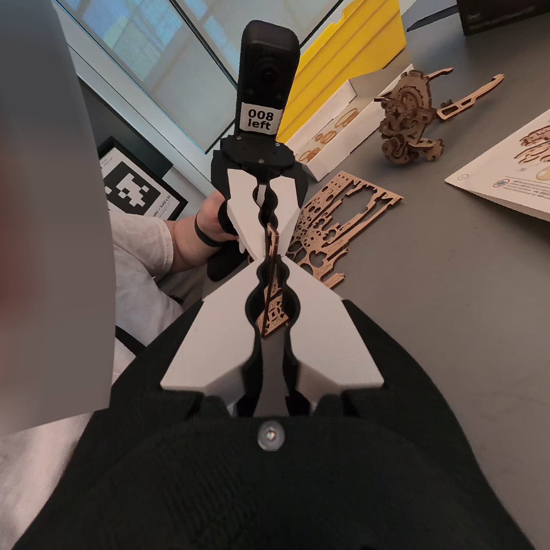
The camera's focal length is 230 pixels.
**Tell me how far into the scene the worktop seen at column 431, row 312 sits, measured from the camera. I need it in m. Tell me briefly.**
The worktop seen at column 431, row 312 sits 0.142 metres from the camera.

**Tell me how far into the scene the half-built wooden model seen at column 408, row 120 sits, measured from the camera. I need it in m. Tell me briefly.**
The half-built wooden model seen at column 408, row 120 sits 0.203 metres from the camera.

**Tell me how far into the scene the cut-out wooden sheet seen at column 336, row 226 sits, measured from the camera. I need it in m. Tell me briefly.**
The cut-out wooden sheet seen at column 336, row 226 sits 0.250 metres from the camera.

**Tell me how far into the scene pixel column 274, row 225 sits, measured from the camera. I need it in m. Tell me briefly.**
Pixel column 274, row 225 sits 0.184 metres from the camera.

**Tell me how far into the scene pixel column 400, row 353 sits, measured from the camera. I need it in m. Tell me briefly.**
Pixel column 400, row 353 sits 0.073 metres from the camera.

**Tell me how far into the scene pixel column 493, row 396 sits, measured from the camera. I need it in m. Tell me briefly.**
Pixel column 493, row 396 sits 0.105 metres from the camera.

